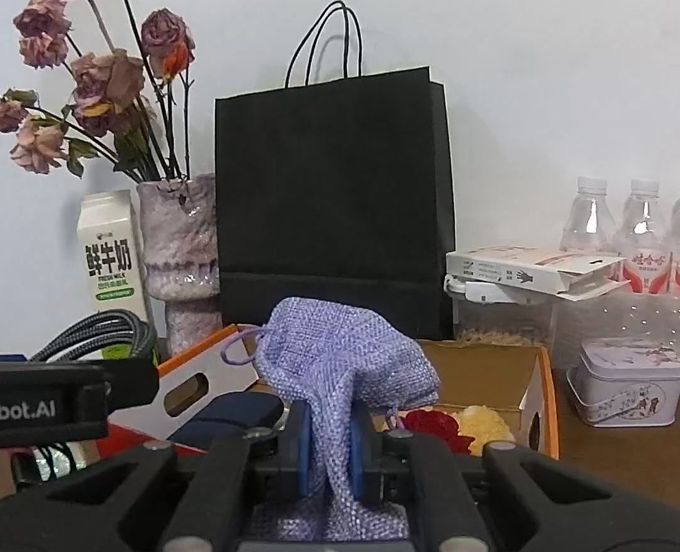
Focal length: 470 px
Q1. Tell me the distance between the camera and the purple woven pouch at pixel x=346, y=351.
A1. 6.1 inches.

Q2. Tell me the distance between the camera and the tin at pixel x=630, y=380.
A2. 14.0 inches.

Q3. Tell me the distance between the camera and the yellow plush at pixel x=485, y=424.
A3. 12.4 inches.

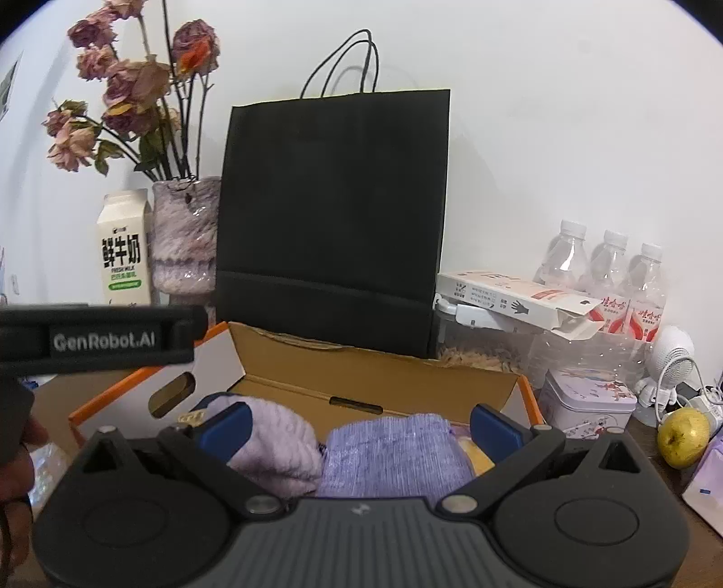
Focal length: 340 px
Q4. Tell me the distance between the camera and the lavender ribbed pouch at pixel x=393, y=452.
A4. 7.6 inches.

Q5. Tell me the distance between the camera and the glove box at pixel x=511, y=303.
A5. 10.7 inches.

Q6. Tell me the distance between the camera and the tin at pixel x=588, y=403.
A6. 10.6 inches.

